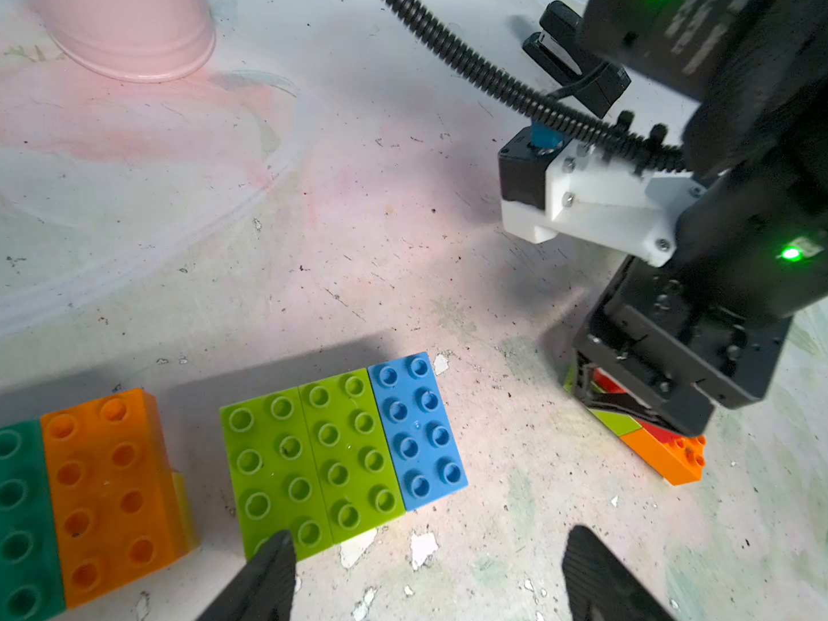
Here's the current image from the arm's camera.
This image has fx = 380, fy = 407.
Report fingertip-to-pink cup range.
28.3 cm
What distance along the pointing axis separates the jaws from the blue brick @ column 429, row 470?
6.5 cm
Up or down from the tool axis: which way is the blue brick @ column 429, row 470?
down
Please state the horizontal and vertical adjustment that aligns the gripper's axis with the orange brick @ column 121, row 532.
left 11.0 cm / down 3.8 cm
